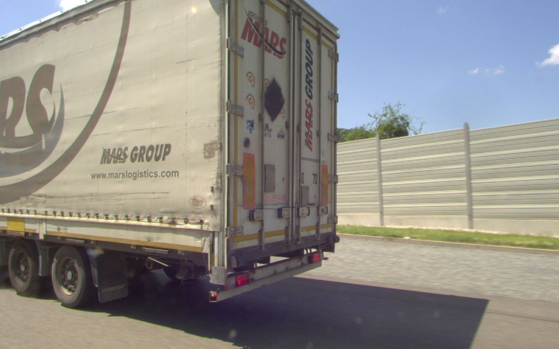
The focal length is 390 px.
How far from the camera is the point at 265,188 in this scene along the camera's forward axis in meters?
3.73

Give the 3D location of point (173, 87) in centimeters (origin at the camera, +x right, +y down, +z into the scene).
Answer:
(-114, -90, 430)

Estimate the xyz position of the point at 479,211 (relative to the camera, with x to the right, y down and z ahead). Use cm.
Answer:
(796, 142, 1531)

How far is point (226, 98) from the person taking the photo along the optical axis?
390 centimetres

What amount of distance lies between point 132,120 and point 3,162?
128 inches

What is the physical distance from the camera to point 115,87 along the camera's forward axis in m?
4.87

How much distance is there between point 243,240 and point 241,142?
89 centimetres

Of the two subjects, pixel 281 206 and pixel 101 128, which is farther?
pixel 101 128

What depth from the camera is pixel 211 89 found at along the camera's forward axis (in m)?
3.98

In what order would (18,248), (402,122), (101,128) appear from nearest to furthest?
1. (101,128)
2. (18,248)
3. (402,122)

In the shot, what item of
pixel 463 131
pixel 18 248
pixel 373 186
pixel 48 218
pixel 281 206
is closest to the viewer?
pixel 281 206

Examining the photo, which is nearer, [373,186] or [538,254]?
[538,254]

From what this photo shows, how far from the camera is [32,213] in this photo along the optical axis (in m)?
5.90

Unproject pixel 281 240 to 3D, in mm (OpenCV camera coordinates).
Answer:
(19, 650, 3979)

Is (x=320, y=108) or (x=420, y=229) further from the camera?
(x=420, y=229)

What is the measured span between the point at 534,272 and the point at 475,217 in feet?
27.2

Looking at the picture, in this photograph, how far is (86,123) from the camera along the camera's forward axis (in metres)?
5.15

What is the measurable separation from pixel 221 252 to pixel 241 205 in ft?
1.69

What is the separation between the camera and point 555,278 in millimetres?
7102

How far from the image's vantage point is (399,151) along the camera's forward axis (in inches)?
698

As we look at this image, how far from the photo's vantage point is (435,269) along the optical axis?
26.4 feet

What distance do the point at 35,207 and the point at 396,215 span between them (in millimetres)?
14978

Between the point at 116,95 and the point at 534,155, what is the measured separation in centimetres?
1460
